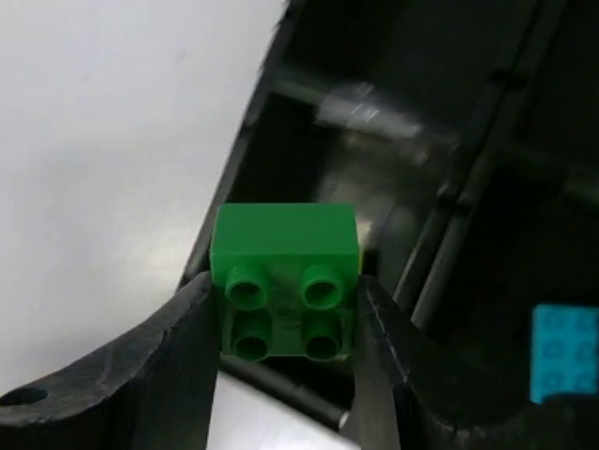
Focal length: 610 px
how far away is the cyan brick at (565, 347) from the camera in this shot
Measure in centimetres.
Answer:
31.7
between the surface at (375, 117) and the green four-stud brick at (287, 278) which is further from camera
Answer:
surface at (375, 117)
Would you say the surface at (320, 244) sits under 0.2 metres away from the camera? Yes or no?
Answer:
yes
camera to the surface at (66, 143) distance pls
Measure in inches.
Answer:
17.8
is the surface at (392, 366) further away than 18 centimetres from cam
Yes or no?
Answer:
no
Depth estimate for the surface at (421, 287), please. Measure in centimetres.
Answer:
28.7
